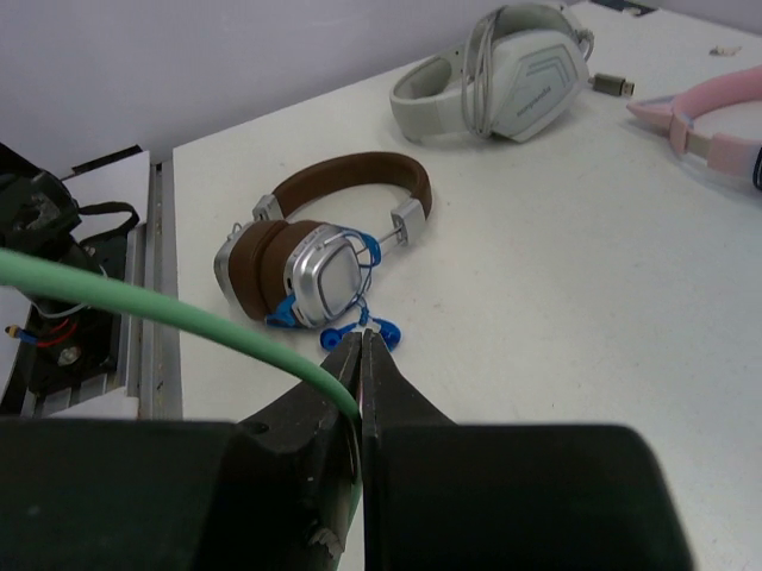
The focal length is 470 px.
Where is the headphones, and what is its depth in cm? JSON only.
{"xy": [519, 68], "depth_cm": 42.8}
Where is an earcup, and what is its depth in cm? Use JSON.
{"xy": [281, 246], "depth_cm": 32.9}
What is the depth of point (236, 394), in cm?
33.9
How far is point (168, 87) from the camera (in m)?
0.630
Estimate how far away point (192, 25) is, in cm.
59.3
